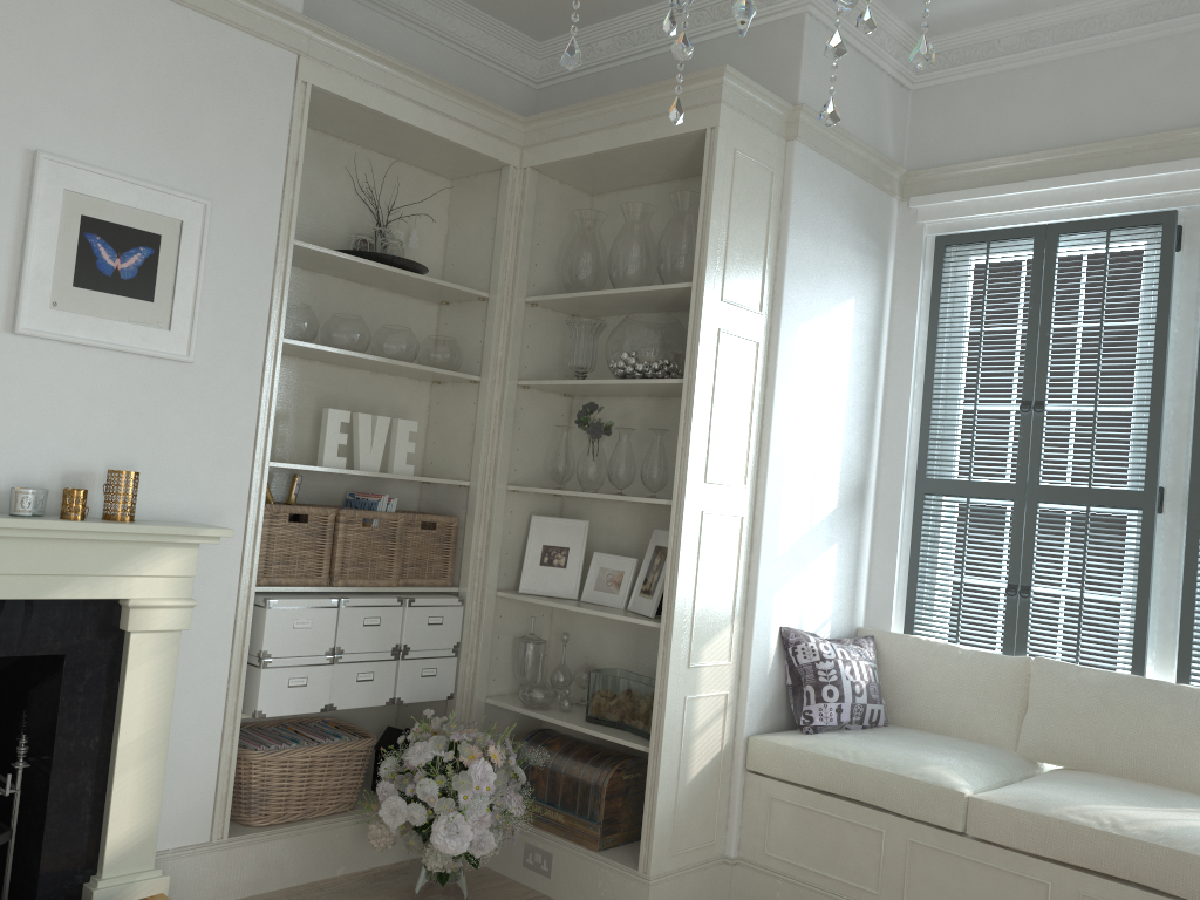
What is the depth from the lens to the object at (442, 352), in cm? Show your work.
Opposite edges: (418, 355), (462, 355)
Real size across the line of sight: about 17.3 cm
Apparent size = 462 - 418 = 44 px
Focal length: about 1040 px
Distance = focal length * real size / apparent size = 1040 * 17.3 / 44 = 408.9 cm
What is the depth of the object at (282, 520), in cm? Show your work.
Opposite edges: (292, 474), (282, 580)
Real size across the line of sight: about 37.5 cm
Apparent size = sqrt((292 - 282)^2 + (580 - 474)^2) = 106 px
Distance = focal length * real size / apparent size = 1040 * 37.5 / 106 = 367.9 cm
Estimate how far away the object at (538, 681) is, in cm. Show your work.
Opposite edges: (531, 654), (541, 709)
Real size across the line of sight: about 21.0 cm
Apparent size = sqrt((541 - 531)^2 + (709 - 654)^2) = 56 px
Distance = focal length * real size / apparent size = 1040 * 21.0 / 56 = 390.0 cm
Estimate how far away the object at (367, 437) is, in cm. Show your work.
Opposite edges: (320, 436), (416, 448)
Real size across the line of sight: about 35.4 cm
Apparent size = sqrt((416 - 320)^2 + (448 - 436)^2) = 97 px
Distance = focal length * real size / apparent size = 1040 * 35.4 / 97 = 379.5 cm
